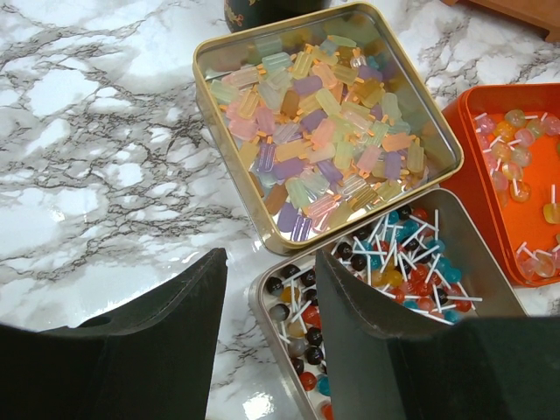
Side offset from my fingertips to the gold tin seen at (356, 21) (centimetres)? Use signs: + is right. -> 7.9
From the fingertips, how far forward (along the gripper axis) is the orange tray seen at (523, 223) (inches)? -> 5.3
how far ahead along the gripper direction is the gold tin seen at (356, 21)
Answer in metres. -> 0.278
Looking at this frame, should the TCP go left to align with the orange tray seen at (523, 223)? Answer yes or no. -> No.
